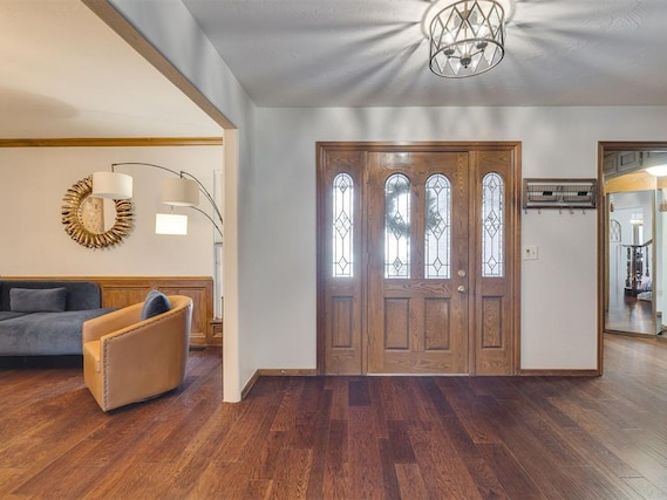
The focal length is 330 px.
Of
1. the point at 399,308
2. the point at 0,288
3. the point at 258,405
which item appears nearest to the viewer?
the point at 258,405

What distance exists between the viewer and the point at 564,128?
305cm

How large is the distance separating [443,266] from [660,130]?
2402mm

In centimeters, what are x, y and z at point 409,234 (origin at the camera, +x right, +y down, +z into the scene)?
(74, -15, 318)

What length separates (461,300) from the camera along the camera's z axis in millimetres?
3143

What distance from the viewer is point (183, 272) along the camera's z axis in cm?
429

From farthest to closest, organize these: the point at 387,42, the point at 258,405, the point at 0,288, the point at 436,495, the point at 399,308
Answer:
the point at 0,288 → the point at 399,308 → the point at 258,405 → the point at 387,42 → the point at 436,495

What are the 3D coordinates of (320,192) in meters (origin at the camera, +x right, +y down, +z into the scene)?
(-0.12, -0.54, 3.17)

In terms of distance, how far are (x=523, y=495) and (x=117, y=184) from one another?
389 centimetres

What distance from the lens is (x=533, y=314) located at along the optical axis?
122 inches

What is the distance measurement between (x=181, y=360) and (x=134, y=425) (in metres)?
0.61

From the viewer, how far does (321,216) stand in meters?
3.17

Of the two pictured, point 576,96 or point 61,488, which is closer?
point 61,488

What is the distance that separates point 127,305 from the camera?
4.32m

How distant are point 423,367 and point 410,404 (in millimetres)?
631

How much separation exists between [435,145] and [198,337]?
354 cm

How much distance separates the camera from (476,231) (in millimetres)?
3120

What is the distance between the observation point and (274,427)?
7.56ft

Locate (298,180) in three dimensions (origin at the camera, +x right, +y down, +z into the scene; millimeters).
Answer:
(-328, -658, 3189)

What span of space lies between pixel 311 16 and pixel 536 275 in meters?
2.85

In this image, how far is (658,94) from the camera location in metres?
2.75

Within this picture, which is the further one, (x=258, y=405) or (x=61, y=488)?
(x=258, y=405)

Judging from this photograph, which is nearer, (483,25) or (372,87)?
(483,25)
